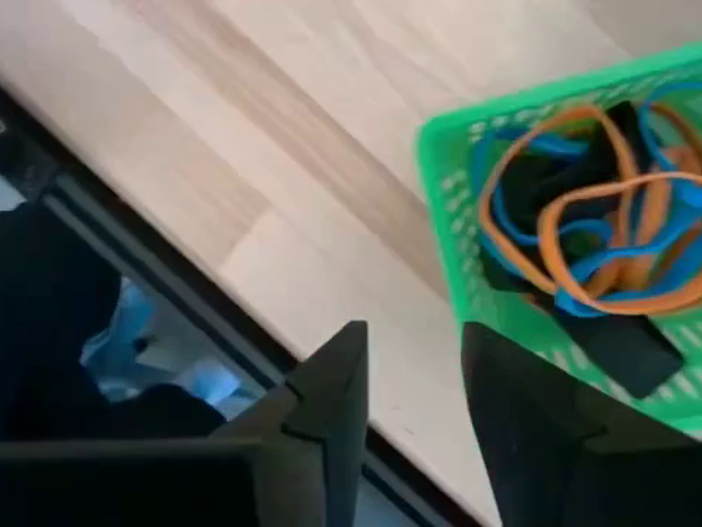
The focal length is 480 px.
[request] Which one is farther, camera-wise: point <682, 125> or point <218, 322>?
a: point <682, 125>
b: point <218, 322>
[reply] b: point <218, 322>
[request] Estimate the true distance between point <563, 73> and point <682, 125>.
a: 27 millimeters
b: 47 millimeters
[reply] b: 47 millimeters
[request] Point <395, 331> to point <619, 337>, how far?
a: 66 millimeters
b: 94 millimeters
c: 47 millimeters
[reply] b: 94 millimeters
